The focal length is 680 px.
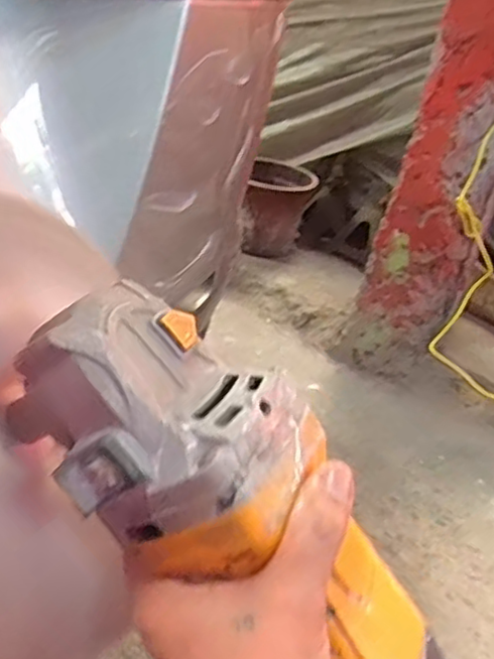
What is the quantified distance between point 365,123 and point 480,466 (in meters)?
1.064

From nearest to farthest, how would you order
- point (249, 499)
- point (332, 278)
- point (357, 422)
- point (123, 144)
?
point (249, 499), point (123, 144), point (357, 422), point (332, 278)

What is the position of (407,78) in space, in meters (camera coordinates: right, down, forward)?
(0.391, -0.615, 1.765)

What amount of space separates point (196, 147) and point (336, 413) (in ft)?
3.245

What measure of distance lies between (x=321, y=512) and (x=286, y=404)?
0.049 metres

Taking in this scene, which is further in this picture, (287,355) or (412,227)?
(287,355)

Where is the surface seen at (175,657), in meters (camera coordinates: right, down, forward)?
(-0.030, 0.136, 0.271)

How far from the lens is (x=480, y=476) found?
131.9 cm

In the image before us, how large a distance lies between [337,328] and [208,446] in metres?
1.366

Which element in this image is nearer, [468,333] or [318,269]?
[468,333]

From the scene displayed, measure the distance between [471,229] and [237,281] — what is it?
619 millimetres

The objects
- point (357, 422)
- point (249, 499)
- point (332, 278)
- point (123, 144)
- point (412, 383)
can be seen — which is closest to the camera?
point (249, 499)

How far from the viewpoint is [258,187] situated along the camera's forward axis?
1.851m

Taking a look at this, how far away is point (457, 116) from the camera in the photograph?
1300 millimetres

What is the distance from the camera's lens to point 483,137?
1.315 metres

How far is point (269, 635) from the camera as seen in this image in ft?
0.826

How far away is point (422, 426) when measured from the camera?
1.393 meters

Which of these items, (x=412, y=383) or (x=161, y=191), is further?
(x=412, y=383)

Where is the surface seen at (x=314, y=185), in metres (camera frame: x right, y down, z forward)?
(0.182, -0.396, 1.953)

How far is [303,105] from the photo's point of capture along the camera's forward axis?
206.9 cm

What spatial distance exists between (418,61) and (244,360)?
2.693 ft

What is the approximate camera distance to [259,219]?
1876 millimetres

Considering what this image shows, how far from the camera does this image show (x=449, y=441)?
54.12 inches
